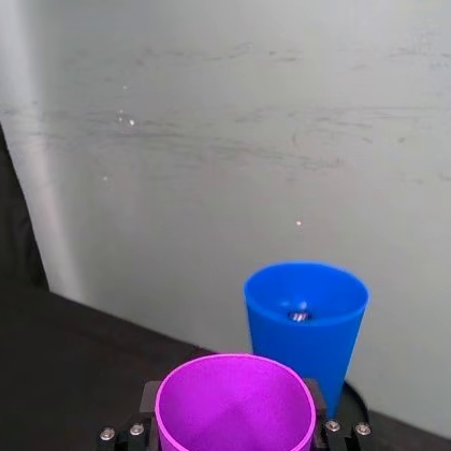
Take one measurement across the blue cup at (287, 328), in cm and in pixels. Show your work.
Real size ≈ 5.2 cm
Edge pixels: (248, 317), (352, 347)
Size in pixels = sqrt((352 - 248)^2 + (347 - 317)^2) = 108 px
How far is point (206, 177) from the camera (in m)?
0.708
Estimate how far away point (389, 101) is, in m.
0.520
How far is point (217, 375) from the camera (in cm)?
15.8
